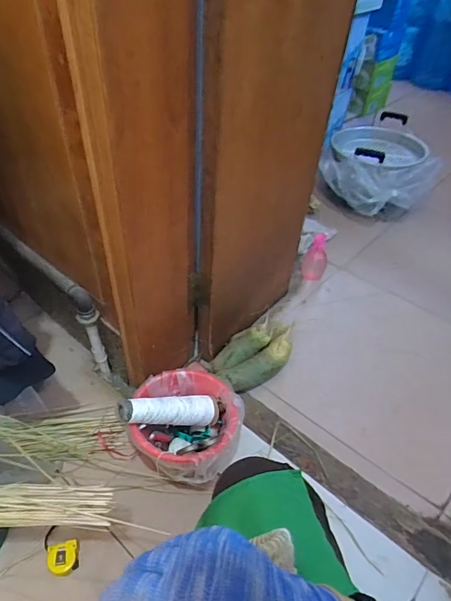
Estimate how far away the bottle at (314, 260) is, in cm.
135.3
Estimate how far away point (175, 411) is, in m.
0.832
